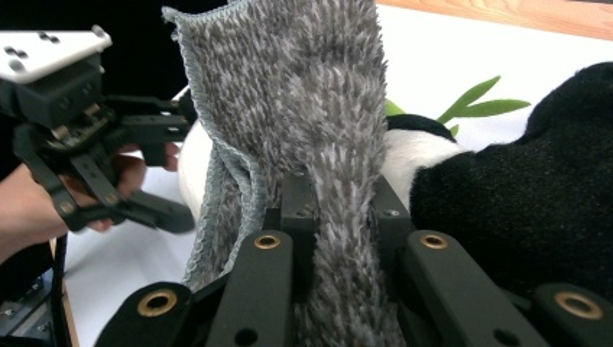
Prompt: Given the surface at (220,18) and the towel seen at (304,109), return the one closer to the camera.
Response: towel seen at (304,109)

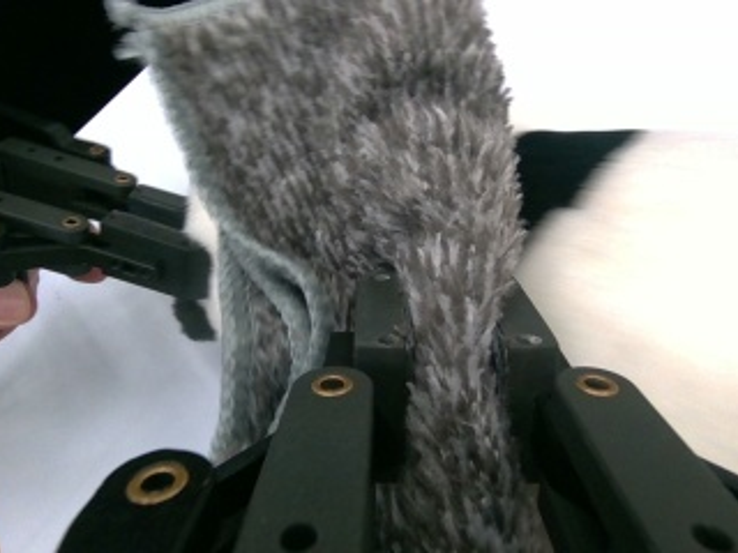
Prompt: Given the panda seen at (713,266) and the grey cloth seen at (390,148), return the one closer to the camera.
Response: grey cloth

